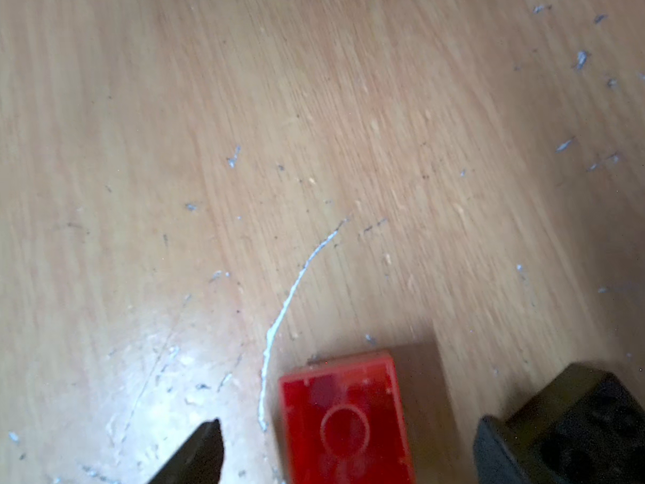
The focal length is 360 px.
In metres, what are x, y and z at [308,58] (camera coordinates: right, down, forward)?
(-0.005, -0.068, 0.142)

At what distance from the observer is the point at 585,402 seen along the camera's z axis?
0.094 m

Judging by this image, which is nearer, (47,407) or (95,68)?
(47,407)

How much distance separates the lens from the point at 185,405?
124 mm

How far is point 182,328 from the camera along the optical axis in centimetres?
12.9

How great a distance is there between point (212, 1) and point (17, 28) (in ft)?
0.286

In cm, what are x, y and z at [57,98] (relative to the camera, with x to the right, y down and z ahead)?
(-10.8, -5.5, 15.1)

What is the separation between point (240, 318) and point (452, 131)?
0.324ft

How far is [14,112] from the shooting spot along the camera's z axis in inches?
6.00

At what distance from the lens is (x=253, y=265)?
129mm

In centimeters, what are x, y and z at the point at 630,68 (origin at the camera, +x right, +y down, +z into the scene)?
(11.5, -6.0, 12.7)

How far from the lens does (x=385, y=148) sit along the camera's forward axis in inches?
5.18

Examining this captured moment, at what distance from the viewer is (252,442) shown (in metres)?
0.119

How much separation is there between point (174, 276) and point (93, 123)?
0.228 feet

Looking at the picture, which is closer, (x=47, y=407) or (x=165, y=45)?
(x=47, y=407)

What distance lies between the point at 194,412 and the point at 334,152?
9.7 cm

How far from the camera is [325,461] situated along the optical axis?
0.097 metres

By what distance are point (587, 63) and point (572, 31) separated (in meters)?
0.013

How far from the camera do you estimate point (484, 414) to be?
113 mm

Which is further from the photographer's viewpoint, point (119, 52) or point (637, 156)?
point (119, 52)
